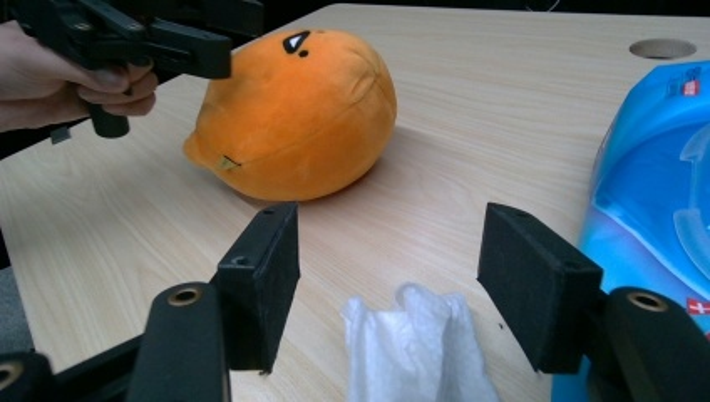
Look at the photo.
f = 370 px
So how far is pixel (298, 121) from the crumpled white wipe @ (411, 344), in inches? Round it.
5 in.

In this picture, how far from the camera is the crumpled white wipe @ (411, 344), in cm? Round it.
15 cm.

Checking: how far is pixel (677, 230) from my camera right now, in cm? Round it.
13 cm.

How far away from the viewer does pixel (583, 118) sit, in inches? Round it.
11 in.

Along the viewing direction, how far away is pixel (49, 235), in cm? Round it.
30 cm.

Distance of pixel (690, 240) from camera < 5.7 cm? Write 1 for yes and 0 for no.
0

